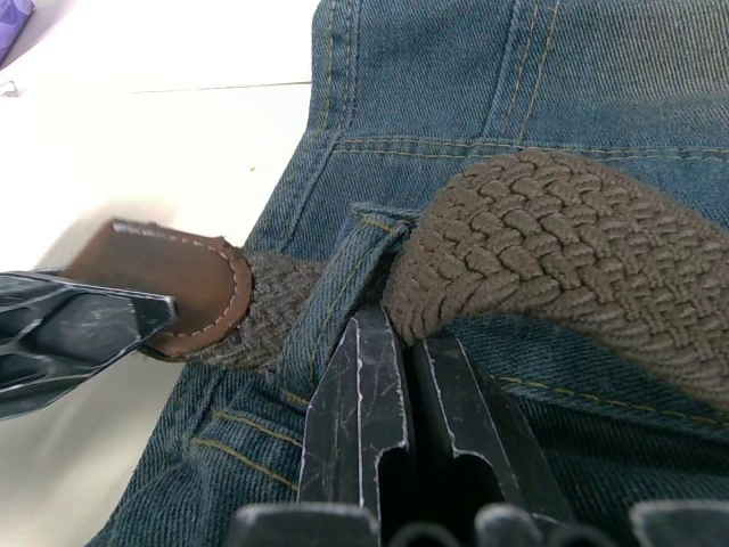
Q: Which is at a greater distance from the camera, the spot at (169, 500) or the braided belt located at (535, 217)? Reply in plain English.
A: Of the two, the spot at (169, 500) and the braided belt located at (535, 217), the farther is the spot at (169, 500).
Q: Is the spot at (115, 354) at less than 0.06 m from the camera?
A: nope
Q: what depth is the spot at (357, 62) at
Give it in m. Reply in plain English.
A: The spot at (357, 62) has a depth from the camera of 0.174 m.
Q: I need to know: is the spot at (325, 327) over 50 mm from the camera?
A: yep
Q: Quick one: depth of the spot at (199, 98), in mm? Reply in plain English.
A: The spot at (199, 98) has a depth from the camera of 223 mm.
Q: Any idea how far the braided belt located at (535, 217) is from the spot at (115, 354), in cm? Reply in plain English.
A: The braided belt located at (535, 217) and the spot at (115, 354) sit about 11.2 cm from each other.
